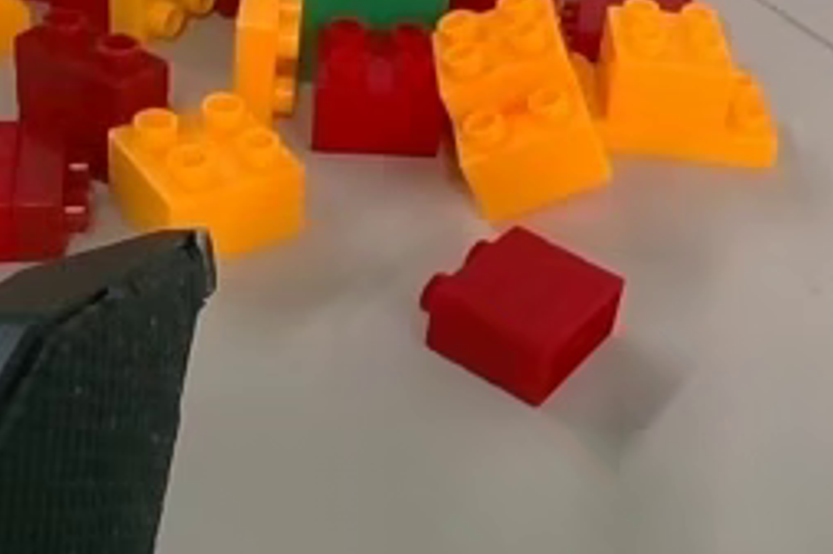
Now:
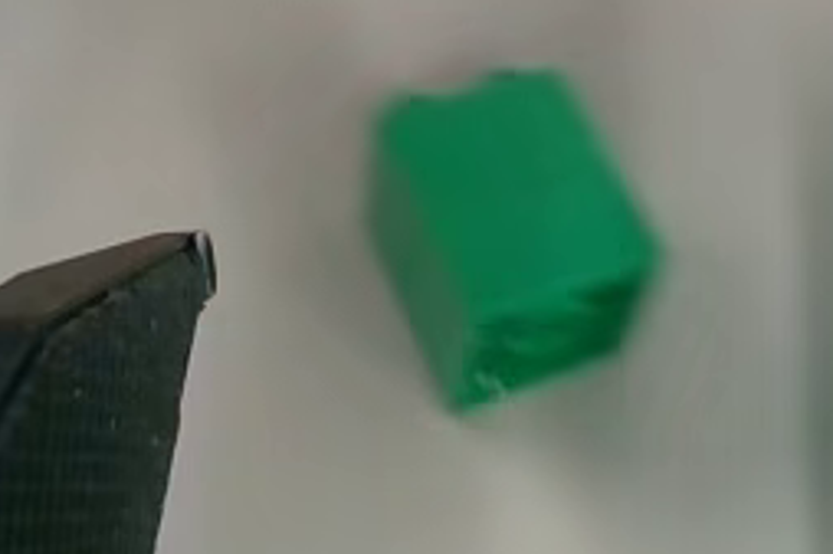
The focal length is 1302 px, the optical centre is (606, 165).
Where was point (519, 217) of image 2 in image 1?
out of view
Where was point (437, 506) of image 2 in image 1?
out of view
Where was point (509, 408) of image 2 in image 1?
out of view
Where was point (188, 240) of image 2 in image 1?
on the gripper
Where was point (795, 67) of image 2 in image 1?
out of view
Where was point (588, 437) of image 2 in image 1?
out of view
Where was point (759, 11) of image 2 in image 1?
out of view
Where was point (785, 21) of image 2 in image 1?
out of view
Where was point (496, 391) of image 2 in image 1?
out of view
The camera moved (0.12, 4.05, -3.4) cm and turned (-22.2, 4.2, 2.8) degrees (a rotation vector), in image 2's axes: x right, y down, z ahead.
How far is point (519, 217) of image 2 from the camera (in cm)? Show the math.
In image 1: out of view, so can't triangulate
Depth by eye: about 19.4 cm
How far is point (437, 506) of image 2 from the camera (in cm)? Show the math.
In image 1: out of view, so can't triangulate
Depth by eye: about 19.5 cm
